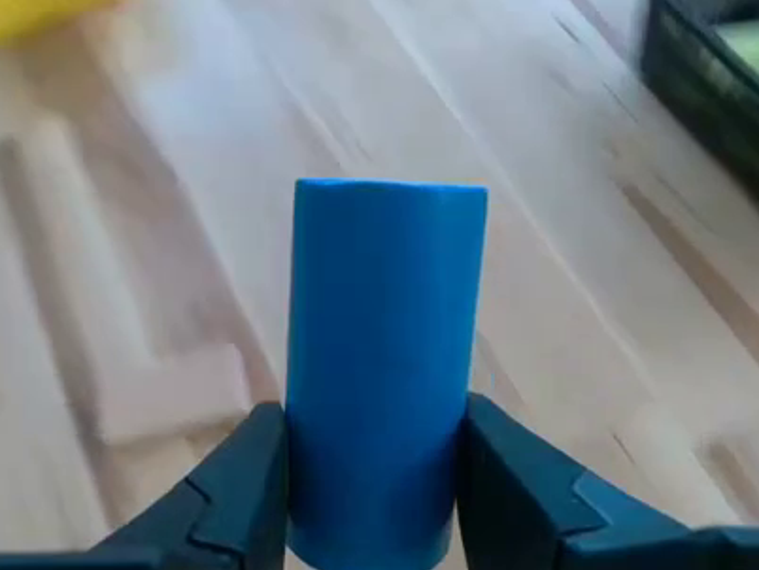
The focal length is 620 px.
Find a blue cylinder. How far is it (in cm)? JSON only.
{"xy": [389, 236], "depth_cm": 8.6}
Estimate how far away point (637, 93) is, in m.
0.30
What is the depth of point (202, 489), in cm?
7.3
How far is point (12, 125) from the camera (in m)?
0.33
